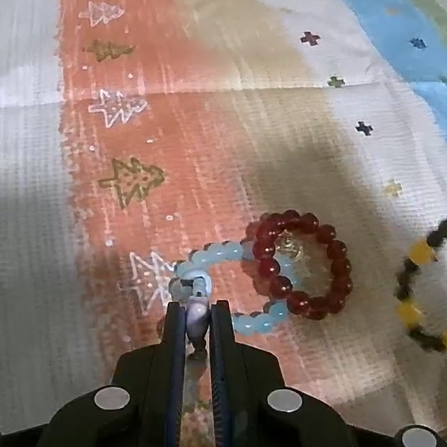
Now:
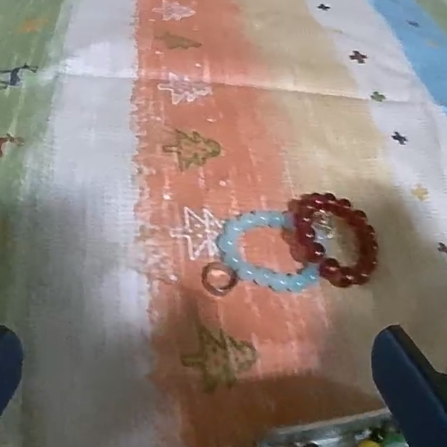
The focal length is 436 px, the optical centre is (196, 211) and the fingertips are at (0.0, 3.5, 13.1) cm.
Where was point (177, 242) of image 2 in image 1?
[126, 297]
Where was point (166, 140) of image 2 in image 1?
[102, 173]
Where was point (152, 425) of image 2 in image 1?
out of view
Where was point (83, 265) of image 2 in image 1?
[28, 338]
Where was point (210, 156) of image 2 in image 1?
[152, 185]
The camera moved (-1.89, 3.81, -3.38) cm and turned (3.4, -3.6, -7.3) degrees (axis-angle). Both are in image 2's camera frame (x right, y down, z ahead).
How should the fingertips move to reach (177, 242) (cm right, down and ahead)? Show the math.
In image 1: (126, 297)
Lens distortion: small
Corrected for the turn = (126, 297) rotated by (-3.4, 3.6, 7.3) degrees = (141, 315)
Shift in y = 315 − 242 = 73 px
Pixels from centre = 315 − 211 = 104 px
Depth = (focal length × move down − pixels from centre × move ahead) / shift = (436 × 3.81 − 104 × (-3.38)) / 73 = (1661.16 − (-351.52)) / 73 = 2012.68 / 73 = 27.6 cm
Right of the camera = (x − centre x) × depth / focal length = (177 − 196) × 27.6 / 436 = -1.2 cm
Down from the camera = (y − centre y) × depth / focal length = (242 − 211) × 27.6 / 436 = 2.0 cm
Offset = (right, down, depth) − fingertips = (-1.2, 2.0, 27.6) − (0.0, 3.5, 13.1) = (-1.2, -1.5, 14.5) cm
Between the fingers? no
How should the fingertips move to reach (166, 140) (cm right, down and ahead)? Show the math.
In image 1: (102, 173)
Lens distortion: small
Corrected for the turn = (102, 173) rotated by (-3.4, 3.6, 7.3) degrees = (134, 189)
Shift in y = 189 − 140 = 49 px
Pixels from centre = 189 − 211 = -22 px
Depth = (focal length × move down − pixels from centre × move ahead) / shift = (436 × 3.81 − (-22) × (-3.38)) / 49 = (1661.16 − 74.36) / 49 = 1586.8 / 49 = 32.4 cm
Right of the camera = (x − centre x) × depth / focal length = (166 − 196) × 32.4 / 436 = -2.2 cm
Down from the camera = (y − centre y) × depth / focal length = (140 − 211) × 32.4 / 436 = -5.3 cm
Offset = (right, down, depth) − fingertips = (-2.2, -5.3, 32.4) − (0.0, 3.5, 13.1) = (-2.2, -8.8, 19.3) cm
Between the fingers? no
